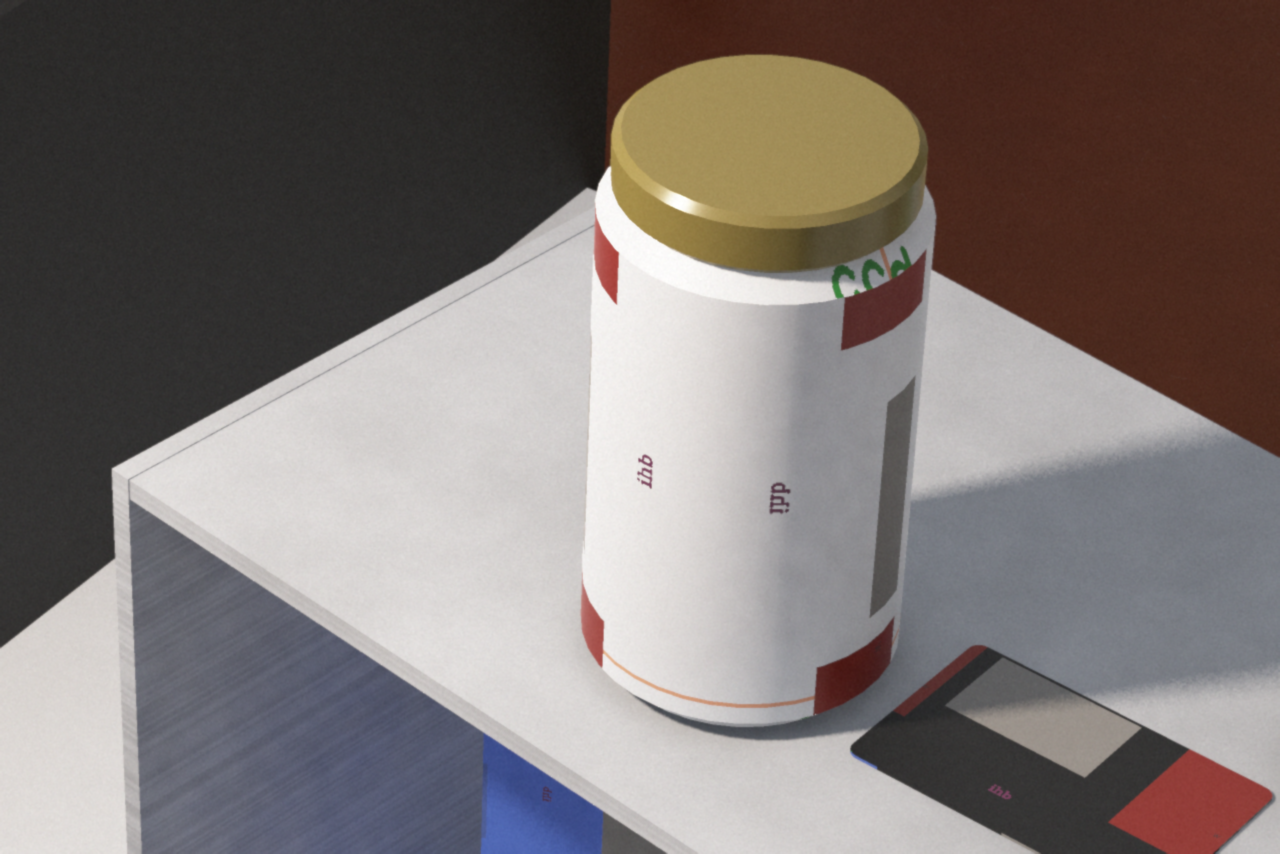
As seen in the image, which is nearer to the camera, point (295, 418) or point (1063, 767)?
point (1063, 767)

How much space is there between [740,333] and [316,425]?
0.645 feet

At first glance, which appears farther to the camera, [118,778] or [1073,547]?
[118,778]

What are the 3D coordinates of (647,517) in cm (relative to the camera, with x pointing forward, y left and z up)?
(105.3, -0.2, -2.1)

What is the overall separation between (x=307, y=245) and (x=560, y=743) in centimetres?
54.1

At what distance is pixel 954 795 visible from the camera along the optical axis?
1.068 metres

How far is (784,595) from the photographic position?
1.056m

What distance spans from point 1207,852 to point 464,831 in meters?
0.340

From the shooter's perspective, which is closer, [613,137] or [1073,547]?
[613,137]

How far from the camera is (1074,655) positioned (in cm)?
111.2

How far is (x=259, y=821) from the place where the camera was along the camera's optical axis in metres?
1.263

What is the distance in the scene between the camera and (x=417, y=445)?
1172 mm

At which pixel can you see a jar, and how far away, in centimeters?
[754, 388], 102.1 centimeters

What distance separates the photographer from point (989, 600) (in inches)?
44.44

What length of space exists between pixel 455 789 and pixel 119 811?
169 mm

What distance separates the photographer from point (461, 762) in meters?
1.324

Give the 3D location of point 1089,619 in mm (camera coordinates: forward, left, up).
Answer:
(1124, -110, -47)

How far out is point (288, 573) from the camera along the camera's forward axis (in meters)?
1.127
